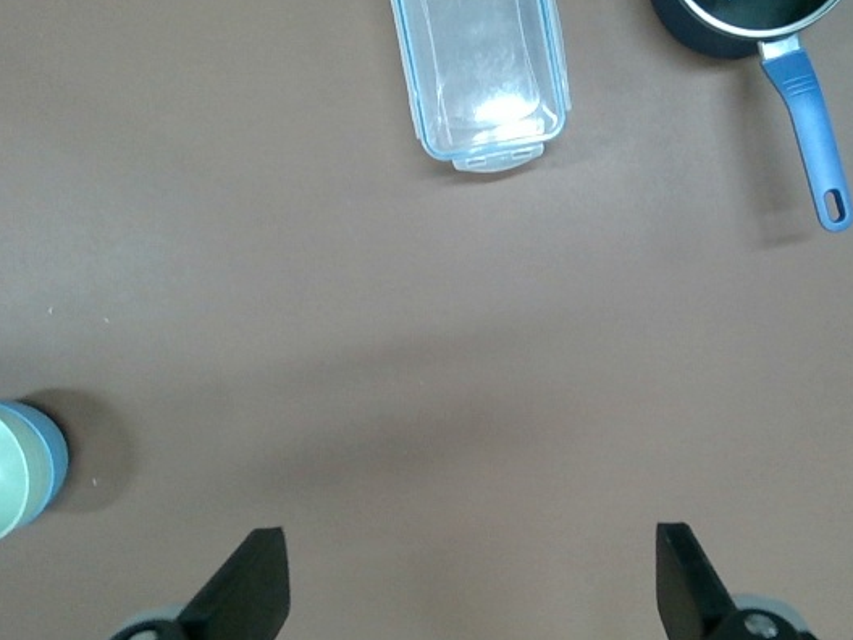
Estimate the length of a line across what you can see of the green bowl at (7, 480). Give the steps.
Actual size ~ 11.3 cm
Edges: (31, 406), (31, 522)
Size in pixels = 522 - 406 = 116 px
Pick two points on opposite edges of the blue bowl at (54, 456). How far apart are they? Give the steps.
Actual size ~ 11.3 cm
Edges: (31, 406), (31, 522)
Size in pixels = 522 - 406 = 116 px
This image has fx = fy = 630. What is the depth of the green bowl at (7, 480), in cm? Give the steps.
Depth = focal length * actual size / size in pixels = 630 * 11.3 / 116 = 61.4 cm
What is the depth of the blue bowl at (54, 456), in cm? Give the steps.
Depth = focal length * actual size / size in pixels = 630 * 11.3 / 116 = 61.4 cm
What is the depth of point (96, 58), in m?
0.615
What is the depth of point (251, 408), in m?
0.656
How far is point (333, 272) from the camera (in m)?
0.637
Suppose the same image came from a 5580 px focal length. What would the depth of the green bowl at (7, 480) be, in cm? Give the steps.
Depth = focal length * actual size / size in pixels = 5580 * 11.3 / 116 = 543.6 cm
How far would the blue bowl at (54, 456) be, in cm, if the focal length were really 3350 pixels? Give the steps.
Depth = focal length * actual size / size in pixels = 3350 * 11.3 / 116 = 326.3 cm
